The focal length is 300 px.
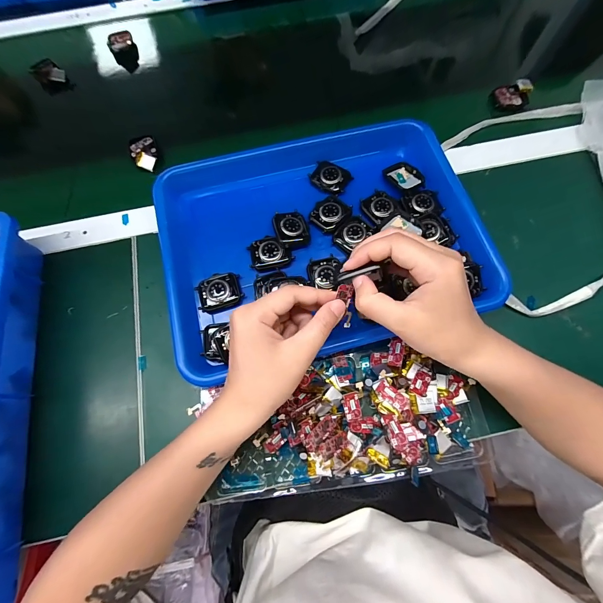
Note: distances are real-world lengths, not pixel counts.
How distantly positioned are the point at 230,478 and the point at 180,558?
64.3 cm

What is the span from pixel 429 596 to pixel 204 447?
189mm

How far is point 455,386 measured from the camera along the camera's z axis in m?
0.286

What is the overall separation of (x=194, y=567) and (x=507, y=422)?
77.0 cm

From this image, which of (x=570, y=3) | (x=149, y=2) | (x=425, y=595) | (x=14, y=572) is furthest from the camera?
(x=570, y=3)

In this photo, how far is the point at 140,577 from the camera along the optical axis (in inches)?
9.19

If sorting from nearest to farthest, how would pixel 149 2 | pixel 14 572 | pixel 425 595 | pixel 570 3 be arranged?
pixel 425 595
pixel 14 572
pixel 149 2
pixel 570 3

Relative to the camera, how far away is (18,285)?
1.014ft

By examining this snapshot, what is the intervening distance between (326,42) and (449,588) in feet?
3.685

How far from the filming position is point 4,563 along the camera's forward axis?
25.2 centimetres

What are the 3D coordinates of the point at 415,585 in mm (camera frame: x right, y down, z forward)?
(85, 211, 227)

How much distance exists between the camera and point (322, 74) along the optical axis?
0.931m

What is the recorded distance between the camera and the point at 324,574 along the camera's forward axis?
10.38 inches

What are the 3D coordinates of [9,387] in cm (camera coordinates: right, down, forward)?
(-26.8, 7.9, 28.0)

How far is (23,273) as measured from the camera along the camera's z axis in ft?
1.045

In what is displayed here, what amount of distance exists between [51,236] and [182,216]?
17.3 cm

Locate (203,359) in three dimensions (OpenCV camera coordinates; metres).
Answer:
(-0.094, 0.056, 0.294)

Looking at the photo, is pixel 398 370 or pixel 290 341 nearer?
pixel 290 341

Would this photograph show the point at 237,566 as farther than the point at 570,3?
No

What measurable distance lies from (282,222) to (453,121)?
31.58 inches

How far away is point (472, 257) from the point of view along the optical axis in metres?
0.318

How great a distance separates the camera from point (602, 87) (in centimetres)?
37.7

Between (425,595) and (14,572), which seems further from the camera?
(14,572)
